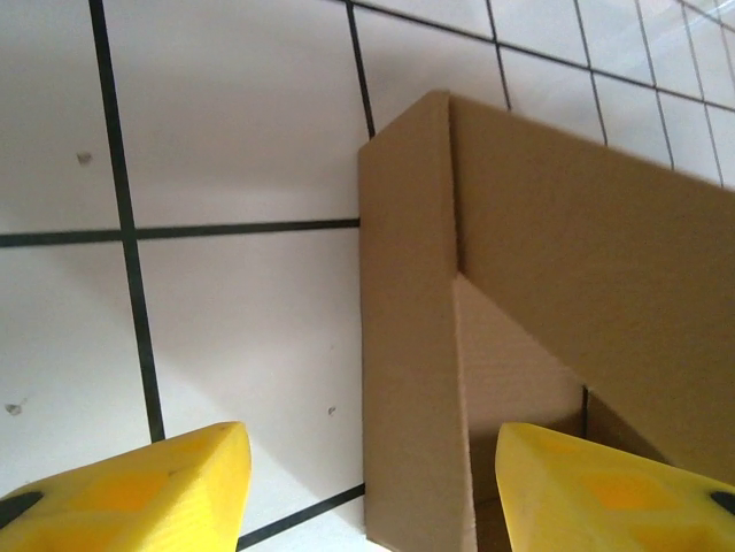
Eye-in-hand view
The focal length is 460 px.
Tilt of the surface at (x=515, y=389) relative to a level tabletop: 1 degree
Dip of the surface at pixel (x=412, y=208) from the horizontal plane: 90 degrees
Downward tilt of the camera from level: 55 degrees
